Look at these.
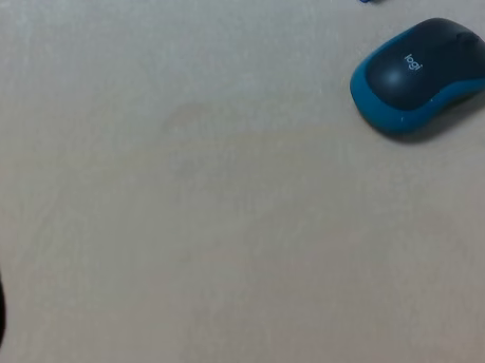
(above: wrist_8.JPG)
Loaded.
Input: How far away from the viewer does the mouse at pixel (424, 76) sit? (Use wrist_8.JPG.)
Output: 379 millimeters
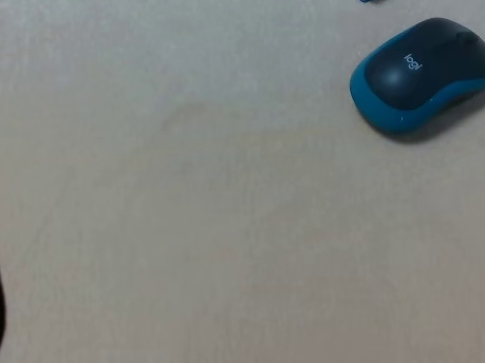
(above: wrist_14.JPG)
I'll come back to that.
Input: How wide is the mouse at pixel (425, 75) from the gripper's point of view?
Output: 54 millimeters
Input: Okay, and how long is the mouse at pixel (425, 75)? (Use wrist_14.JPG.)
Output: 88 millimeters
